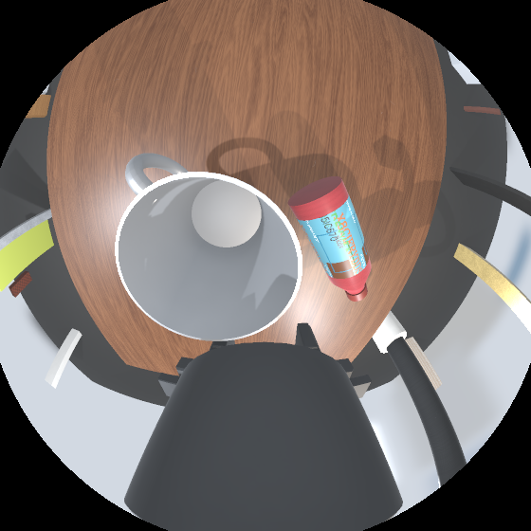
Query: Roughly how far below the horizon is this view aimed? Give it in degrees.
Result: 59 deg
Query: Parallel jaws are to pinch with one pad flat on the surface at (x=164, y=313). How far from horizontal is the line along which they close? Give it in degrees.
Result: 3 deg
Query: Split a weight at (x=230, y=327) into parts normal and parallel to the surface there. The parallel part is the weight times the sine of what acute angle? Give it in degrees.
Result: 87 deg
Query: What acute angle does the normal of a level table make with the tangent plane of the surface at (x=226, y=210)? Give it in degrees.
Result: 90 deg
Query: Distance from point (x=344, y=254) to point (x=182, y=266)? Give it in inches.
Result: 5.4 inches
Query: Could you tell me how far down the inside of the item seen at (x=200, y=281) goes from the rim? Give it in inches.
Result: 4.3 inches
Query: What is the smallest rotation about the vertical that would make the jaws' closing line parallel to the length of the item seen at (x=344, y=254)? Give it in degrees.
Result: 57 deg
